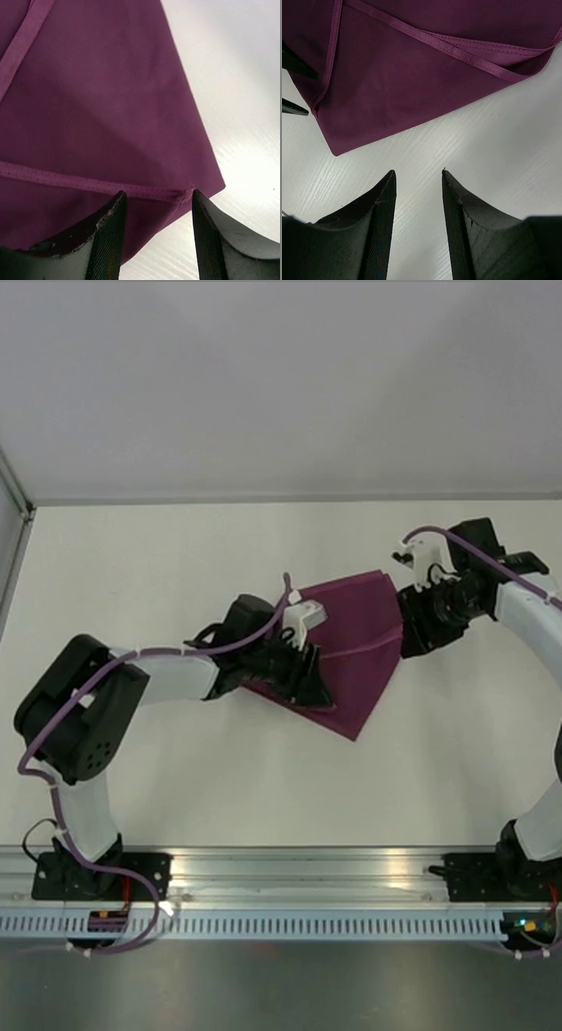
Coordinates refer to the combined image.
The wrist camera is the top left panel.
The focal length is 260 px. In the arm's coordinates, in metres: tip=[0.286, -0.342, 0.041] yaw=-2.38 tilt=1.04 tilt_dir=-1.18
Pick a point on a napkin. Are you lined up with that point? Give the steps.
Napkin: pixel (75, 101)
Spot straight below the gripper: (133, 193)
Error right in the picture ≈ -0.038 m
Error up in the picture ≈ 0.056 m
Picture right, in the arm's axes = (cos(yaw), sin(yaw)) = (cos(-2.38), sin(-2.38)) = (-0.724, -0.690)
Picture up, in the arm's axes = (-sin(yaw), cos(yaw)) = (0.690, -0.724)
Move = error right × picture right + error up × picture up = -0.038 × (-0.724, -0.690) + 0.056 × (0.690, -0.724) = (0.066, -0.014) m
New position = tip + move = (0.286, -0.342) + (0.066, -0.014) = (0.352, -0.356) m
Length of the move = √(0.066² + (-0.014)²) = 0.067 m
Lined up (within 0.02 m)? 0.067 ≥ 0.02, so no
